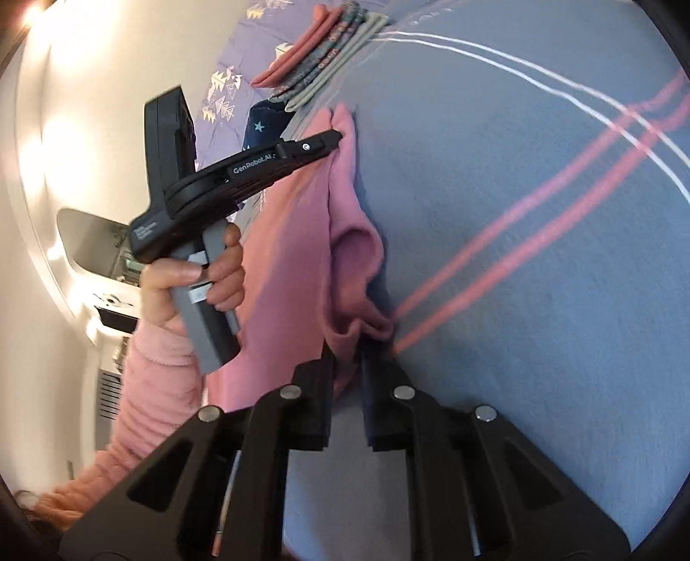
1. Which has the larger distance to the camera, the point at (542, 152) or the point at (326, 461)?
the point at (326, 461)
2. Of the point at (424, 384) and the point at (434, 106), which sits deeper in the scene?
the point at (434, 106)
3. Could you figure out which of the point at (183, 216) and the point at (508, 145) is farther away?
the point at (183, 216)
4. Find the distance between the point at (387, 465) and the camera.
about 10.3 cm
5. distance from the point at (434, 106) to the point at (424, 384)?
about 16.1 cm
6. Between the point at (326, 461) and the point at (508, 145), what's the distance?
about 20.3 cm
